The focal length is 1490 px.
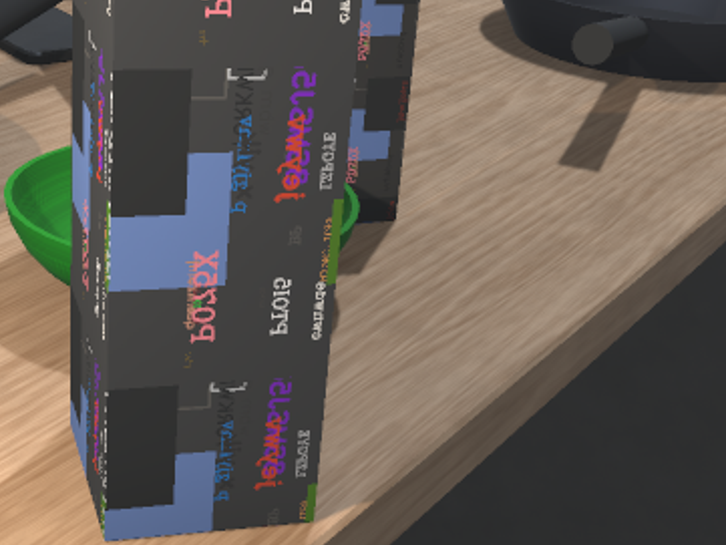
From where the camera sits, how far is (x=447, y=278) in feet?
2.212

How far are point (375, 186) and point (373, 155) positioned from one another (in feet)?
0.052

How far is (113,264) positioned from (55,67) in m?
0.529

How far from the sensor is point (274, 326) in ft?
1.465

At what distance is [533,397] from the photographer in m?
0.617

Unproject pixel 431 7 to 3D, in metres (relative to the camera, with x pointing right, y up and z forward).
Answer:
(0.051, 0.201, 1.142)

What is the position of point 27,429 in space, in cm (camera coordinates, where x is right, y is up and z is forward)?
(-11.9, -5.5, 51.8)

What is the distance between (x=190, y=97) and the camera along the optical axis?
409 millimetres

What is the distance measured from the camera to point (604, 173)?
32.42 inches

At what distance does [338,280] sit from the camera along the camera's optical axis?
66.1 cm

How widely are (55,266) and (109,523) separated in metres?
0.153

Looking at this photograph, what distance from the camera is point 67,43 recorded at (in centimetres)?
94.2

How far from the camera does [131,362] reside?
1.432ft

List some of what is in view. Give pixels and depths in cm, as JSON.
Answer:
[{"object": "box", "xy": [206, 188], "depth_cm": 42.1}]

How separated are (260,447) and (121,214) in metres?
0.093
